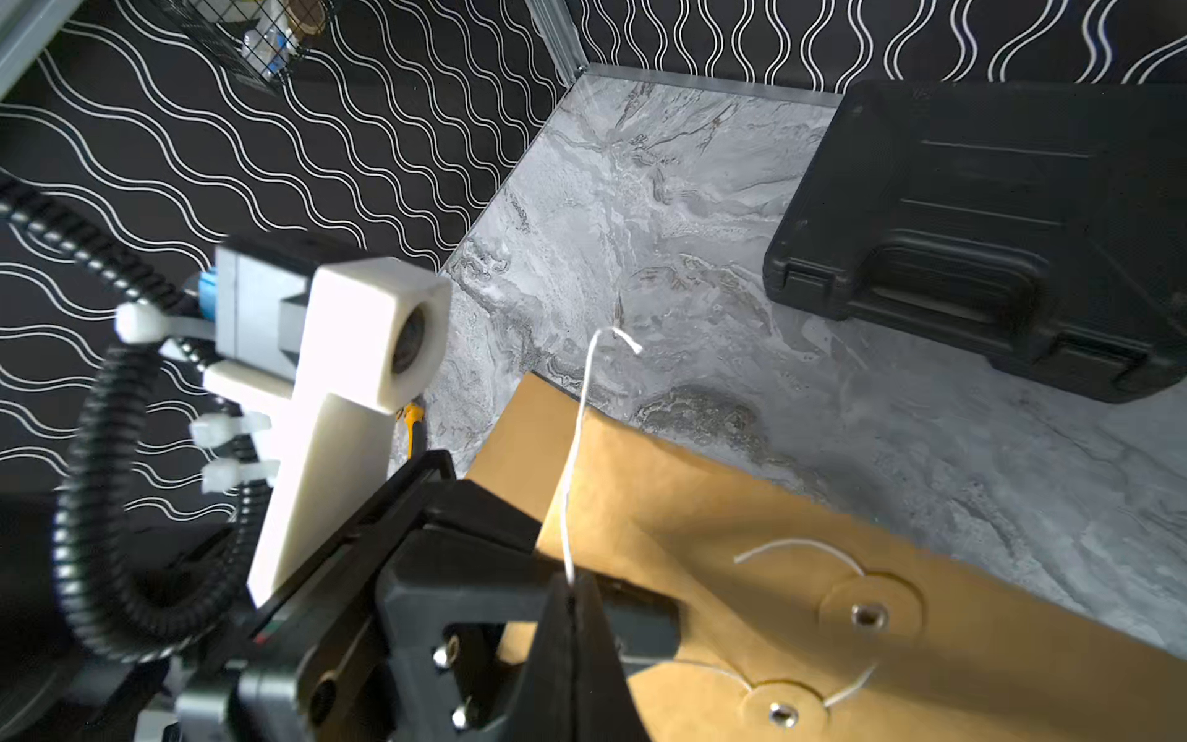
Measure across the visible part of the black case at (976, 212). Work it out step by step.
True size ≈ 19.7 cm
Opposite edges: (974, 353), (978, 85)
Size in pixels = sqrt((978 - 974)^2 + (353 - 85)^2) = 268 px
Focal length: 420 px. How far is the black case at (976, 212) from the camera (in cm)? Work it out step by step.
Depth = focal length * true size / size in pixels = 420 * 19.7 / 268 = 30.9 cm
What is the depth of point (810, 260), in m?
0.326
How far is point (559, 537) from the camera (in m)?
0.117
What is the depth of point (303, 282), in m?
0.094
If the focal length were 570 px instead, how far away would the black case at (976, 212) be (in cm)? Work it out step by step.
Depth = focal length * true size / size in pixels = 570 * 19.7 / 268 = 41.9 cm
